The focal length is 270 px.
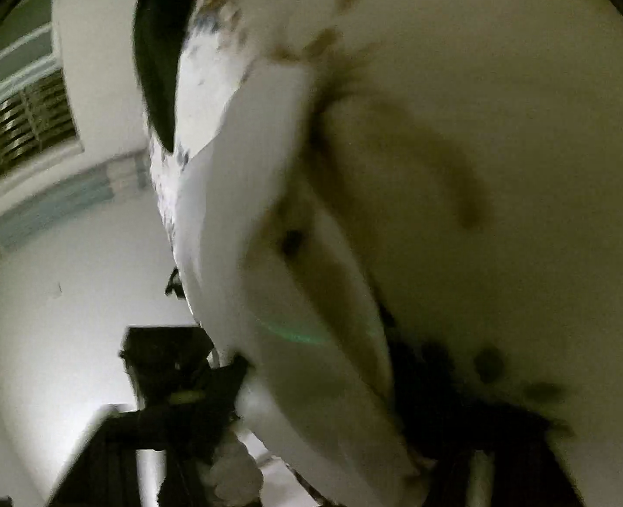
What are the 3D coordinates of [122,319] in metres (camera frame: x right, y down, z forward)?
(-1.376, 0.450, 1.553)

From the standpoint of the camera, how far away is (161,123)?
0.318 metres

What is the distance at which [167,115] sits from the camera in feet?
1.012

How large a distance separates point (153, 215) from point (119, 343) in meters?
1.054

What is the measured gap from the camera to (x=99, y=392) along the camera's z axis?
1.245m

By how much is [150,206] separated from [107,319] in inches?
38.55

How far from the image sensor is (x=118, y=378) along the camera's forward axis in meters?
1.381

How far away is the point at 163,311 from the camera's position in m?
1.722

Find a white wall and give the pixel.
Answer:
[56,306]

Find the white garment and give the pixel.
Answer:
(282, 283)

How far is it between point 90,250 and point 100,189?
476mm

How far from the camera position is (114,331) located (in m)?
1.488

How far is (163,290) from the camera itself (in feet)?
5.861

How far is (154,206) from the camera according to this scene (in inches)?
77.21

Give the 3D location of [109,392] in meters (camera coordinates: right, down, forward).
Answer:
(-1.435, 0.934, 1.291)

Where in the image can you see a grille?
(26, 123)

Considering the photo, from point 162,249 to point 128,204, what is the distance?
0.534m
